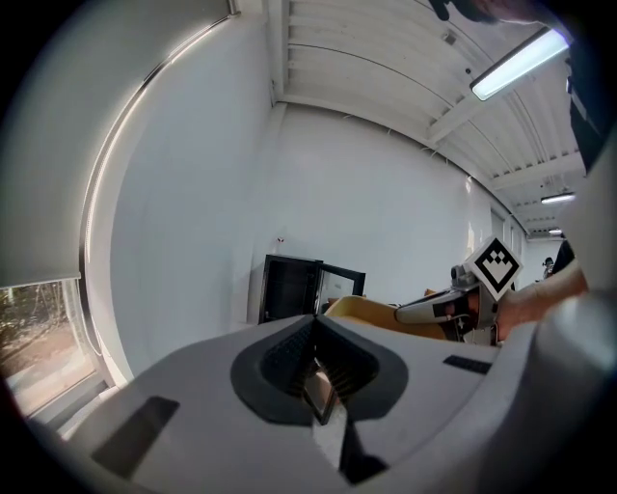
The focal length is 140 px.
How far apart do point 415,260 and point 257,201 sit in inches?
71.61

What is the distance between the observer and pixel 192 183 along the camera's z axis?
0.538 metres

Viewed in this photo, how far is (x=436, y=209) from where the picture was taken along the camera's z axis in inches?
60.78

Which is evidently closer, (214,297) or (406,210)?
(214,297)

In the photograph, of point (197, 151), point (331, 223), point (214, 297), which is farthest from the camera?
point (331, 223)

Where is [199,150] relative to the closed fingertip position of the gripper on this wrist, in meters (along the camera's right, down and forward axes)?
(-0.533, -0.501, 0.406)

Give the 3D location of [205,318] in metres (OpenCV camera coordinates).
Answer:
(-0.671, 0.473, 0.759)

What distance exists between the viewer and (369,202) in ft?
4.673

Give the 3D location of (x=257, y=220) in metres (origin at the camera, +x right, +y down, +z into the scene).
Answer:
(-0.479, -0.230, 1.280)

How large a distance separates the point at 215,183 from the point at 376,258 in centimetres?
150.1

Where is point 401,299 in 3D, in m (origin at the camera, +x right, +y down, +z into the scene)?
(1.043, 0.620, 1.448)

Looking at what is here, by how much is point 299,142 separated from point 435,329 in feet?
5.710

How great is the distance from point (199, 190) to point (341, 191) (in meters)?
1.208

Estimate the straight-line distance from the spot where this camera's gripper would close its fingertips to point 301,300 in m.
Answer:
1.082

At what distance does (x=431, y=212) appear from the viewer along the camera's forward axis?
1.531 m

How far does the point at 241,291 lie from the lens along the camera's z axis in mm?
1174

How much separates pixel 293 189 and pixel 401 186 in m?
1.252

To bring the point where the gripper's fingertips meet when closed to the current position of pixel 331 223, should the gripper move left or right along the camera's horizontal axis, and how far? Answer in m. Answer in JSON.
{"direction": "right", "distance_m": 0.193}

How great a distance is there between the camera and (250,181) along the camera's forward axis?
1234mm

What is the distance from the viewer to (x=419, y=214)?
1503mm

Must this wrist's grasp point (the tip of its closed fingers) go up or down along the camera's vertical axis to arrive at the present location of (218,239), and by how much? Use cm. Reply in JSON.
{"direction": "up", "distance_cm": 9.1}

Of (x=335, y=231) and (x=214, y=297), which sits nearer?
(x=214, y=297)

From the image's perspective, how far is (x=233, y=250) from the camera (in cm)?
113.5

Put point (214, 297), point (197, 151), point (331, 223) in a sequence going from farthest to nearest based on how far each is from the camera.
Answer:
point (331, 223) → point (214, 297) → point (197, 151)

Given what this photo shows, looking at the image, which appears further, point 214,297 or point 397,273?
point 397,273

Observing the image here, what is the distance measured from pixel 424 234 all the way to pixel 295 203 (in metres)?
1.567

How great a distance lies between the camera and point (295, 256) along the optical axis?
1321 mm
